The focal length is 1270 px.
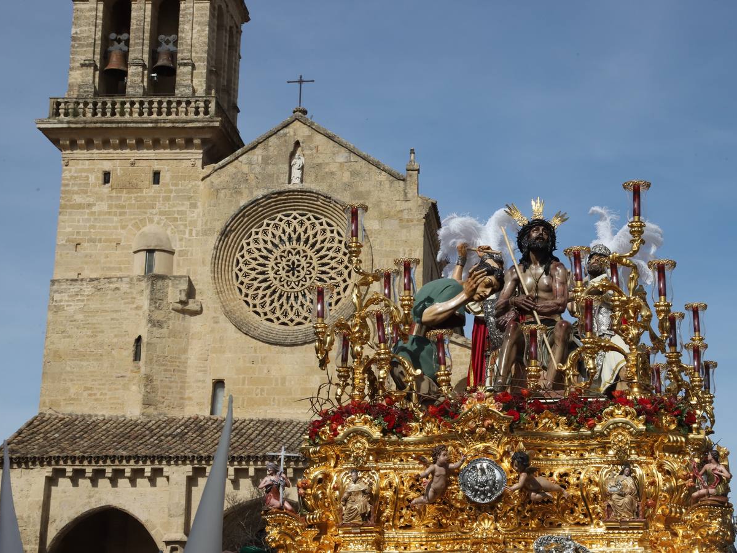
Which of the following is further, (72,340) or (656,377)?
(72,340)

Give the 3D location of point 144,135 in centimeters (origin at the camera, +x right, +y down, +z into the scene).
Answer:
(-592, -373, 3380)

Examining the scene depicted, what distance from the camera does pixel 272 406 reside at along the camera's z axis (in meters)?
31.7

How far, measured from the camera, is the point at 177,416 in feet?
104

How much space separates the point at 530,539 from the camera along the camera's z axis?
1303 cm

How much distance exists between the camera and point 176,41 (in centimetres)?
3554

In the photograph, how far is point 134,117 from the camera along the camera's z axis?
33.6 metres

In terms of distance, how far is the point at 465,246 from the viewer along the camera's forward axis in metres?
17.0

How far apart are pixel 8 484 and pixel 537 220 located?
6916 millimetres

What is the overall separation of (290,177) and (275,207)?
90 centimetres

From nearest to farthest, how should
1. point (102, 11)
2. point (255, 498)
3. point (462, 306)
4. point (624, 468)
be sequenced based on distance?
point (624, 468)
point (462, 306)
point (255, 498)
point (102, 11)

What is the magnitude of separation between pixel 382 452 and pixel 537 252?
325 cm

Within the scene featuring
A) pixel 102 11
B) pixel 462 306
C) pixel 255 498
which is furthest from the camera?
pixel 102 11

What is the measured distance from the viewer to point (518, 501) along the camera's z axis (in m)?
13.0

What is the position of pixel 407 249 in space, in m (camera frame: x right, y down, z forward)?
(0.98, -0.69, 32.15)

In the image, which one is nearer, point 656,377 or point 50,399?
point 656,377

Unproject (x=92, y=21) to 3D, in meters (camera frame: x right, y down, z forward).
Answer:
(-7.52, -6.93, 34.82)

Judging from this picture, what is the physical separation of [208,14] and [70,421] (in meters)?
11.5

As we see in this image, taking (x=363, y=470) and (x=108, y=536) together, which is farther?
(x=108, y=536)

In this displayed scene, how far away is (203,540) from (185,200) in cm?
2268

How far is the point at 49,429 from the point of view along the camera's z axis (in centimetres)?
3141

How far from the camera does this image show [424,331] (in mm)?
16023

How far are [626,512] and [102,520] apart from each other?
22.5 meters
